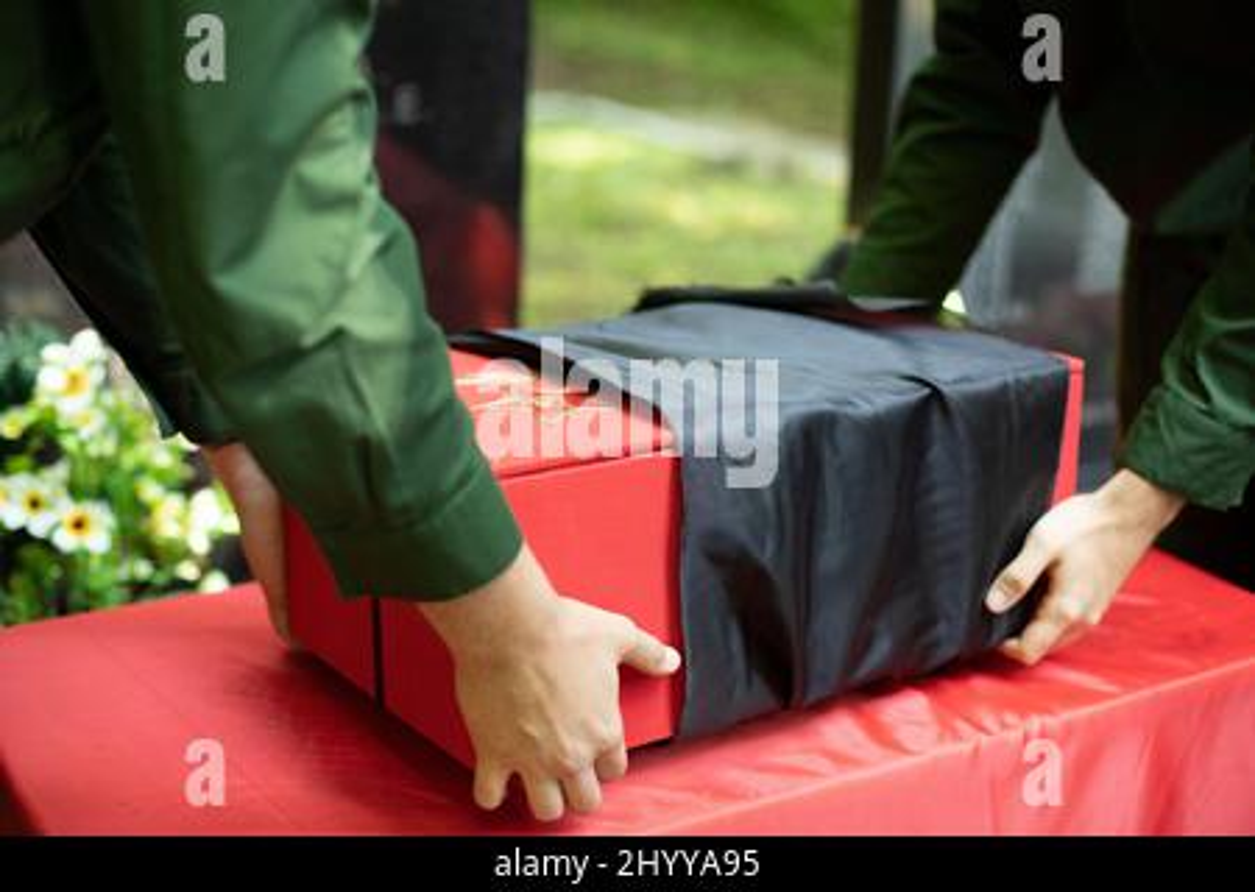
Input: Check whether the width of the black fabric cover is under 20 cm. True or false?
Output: false
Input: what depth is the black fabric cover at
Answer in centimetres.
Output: 161
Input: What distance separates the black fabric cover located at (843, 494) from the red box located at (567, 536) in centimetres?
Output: 19
